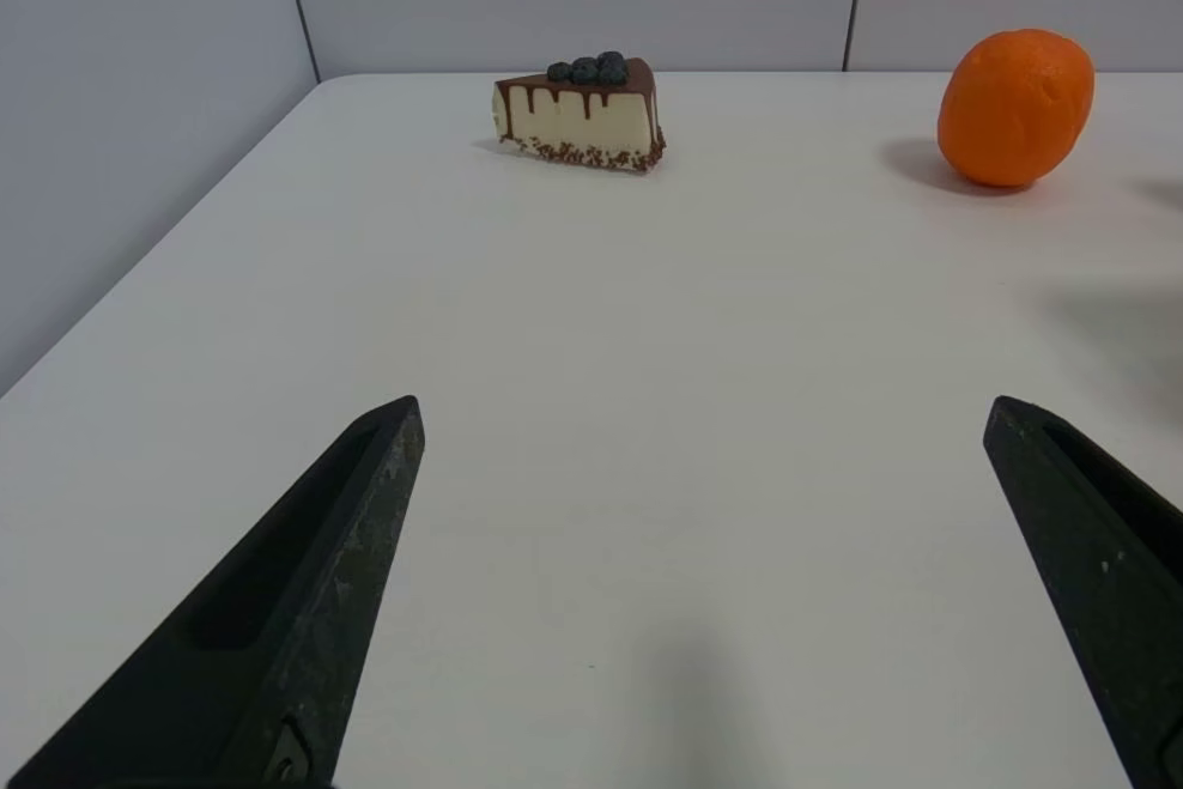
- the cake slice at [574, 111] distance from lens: 43.1 centimetres.
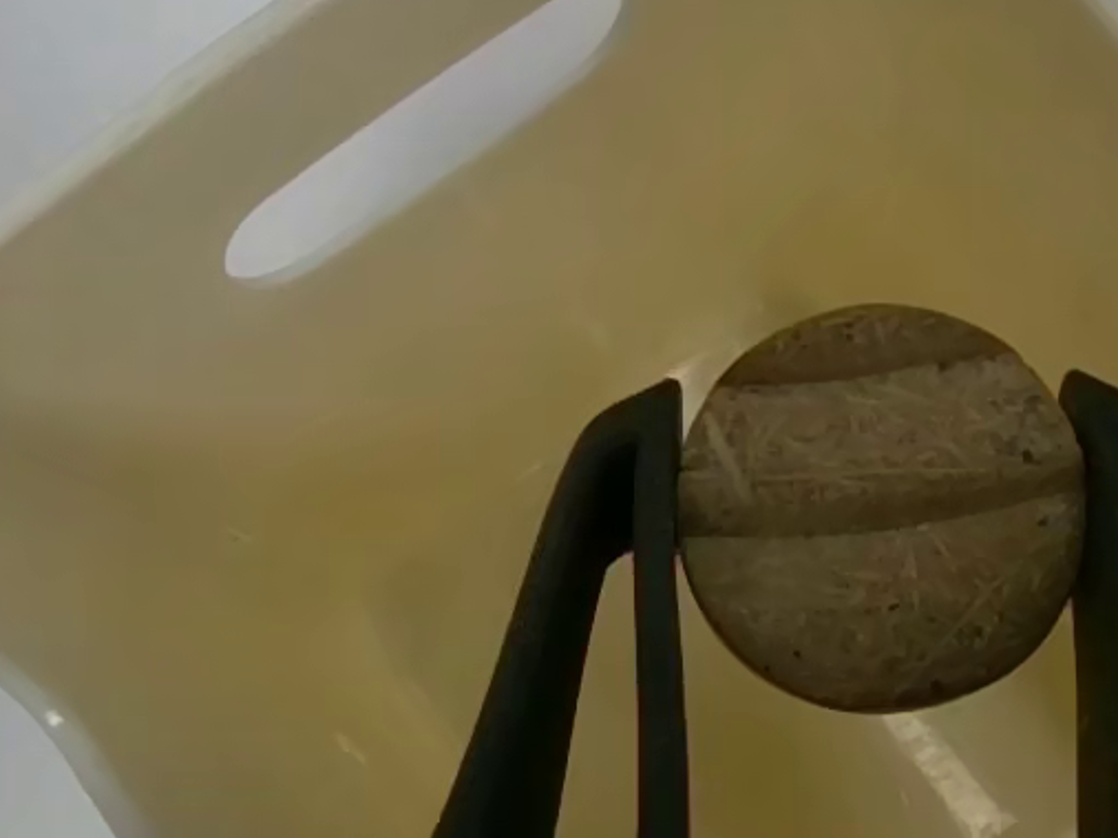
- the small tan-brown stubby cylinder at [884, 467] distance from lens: 10.9 centimetres.
